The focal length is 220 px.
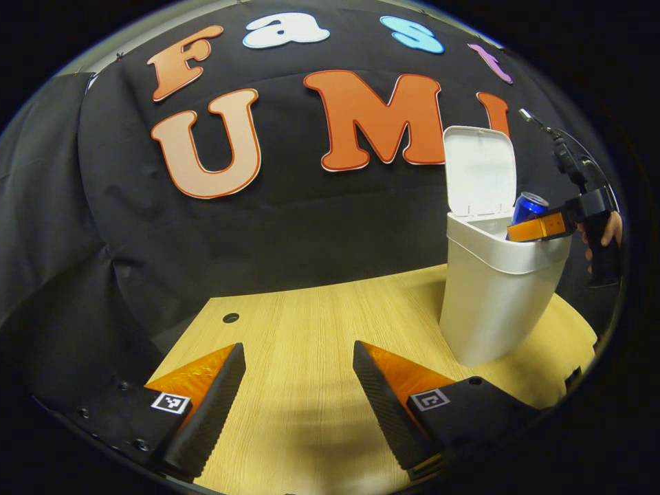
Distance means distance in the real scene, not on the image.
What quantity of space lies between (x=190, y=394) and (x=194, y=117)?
2.085 feet

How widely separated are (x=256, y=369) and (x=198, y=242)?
0.416 m

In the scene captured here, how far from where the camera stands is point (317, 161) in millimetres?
499

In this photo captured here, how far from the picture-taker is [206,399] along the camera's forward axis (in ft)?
0.215

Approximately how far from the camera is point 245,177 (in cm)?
48.3

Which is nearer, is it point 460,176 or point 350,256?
point 460,176

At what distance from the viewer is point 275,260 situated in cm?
58.1

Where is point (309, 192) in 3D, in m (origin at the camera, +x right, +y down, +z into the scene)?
(-0.047, -0.156, 0.528)

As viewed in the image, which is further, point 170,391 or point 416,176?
point 416,176

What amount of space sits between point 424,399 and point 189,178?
62.4 centimetres

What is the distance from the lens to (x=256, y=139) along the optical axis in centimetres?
45.0

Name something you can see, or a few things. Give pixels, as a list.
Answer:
- counter (304,322)

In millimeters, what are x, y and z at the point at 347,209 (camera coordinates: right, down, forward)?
(46, -111, 557)

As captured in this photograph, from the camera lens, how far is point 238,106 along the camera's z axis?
40.4 cm

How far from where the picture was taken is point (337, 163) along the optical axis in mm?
494

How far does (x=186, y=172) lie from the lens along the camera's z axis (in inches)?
17.69

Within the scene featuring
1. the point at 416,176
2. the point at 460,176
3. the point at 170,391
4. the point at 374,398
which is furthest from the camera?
the point at 416,176

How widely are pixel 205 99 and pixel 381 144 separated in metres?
0.472
